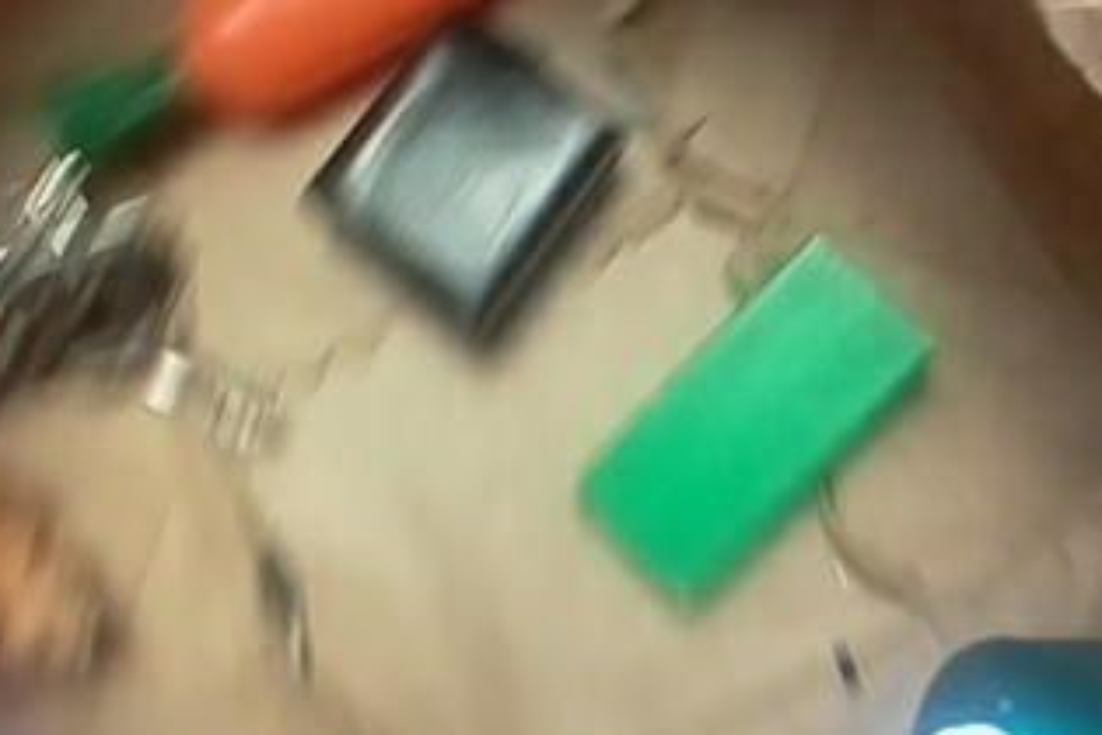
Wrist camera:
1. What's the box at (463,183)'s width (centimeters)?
4.6 centimeters or so.
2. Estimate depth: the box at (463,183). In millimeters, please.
The depth is 216 millimeters.
